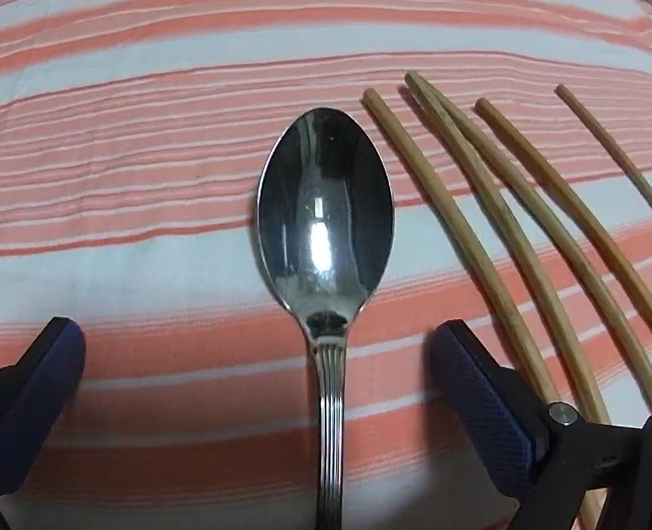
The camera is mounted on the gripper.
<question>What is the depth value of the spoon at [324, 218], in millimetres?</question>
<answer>120 millimetres</answer>
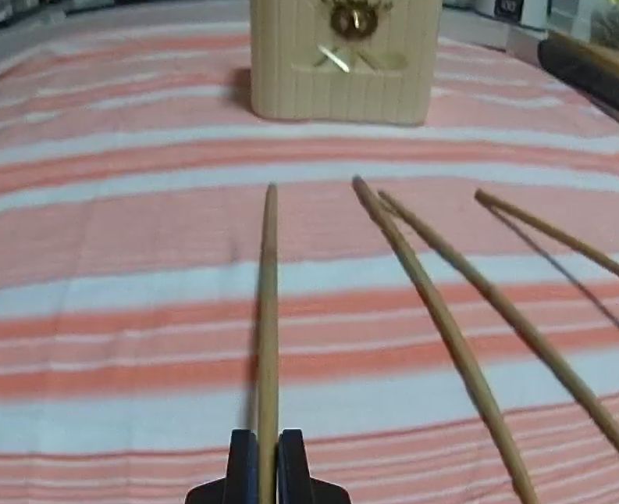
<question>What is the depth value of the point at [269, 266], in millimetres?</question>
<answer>237 millimetres</answer>
